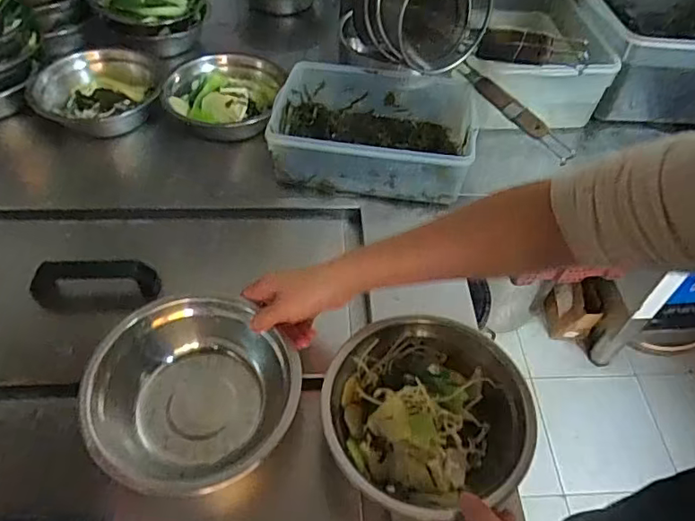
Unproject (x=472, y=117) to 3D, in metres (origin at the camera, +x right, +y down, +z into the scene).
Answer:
(0.198, -0.228, 0.847)

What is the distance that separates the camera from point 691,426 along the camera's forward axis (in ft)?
4.60

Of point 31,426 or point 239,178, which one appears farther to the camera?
point 239,178

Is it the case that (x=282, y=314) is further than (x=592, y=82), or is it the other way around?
(x=592, y=82)

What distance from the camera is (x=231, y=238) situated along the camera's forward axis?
72.9 centimetres

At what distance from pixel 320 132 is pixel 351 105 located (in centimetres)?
7.6

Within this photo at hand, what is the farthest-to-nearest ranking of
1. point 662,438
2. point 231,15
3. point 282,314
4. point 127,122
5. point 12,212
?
point 662,438
point 231,15
point 127,122
point 12,212
point 282,314

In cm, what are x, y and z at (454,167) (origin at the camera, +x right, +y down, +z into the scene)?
(13.7, -12.0, 68.6)

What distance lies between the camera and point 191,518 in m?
0.51

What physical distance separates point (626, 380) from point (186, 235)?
1.28m

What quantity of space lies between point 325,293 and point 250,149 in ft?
1.20

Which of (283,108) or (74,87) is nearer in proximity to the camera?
(283,108)

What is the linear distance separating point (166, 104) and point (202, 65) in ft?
0.37

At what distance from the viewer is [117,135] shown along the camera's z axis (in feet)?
2.56

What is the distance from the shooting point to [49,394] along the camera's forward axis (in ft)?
1.83

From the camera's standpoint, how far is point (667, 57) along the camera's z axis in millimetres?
804

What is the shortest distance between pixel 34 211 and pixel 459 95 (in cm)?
62.6

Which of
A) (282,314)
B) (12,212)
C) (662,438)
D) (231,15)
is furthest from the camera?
(662,438)

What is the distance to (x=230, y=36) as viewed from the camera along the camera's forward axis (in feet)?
3.49

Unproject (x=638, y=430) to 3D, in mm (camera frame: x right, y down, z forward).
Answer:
(772, 452, 1436)

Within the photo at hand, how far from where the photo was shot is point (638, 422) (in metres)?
1.44

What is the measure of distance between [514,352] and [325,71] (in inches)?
40.89

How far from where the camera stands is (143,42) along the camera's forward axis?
896mm
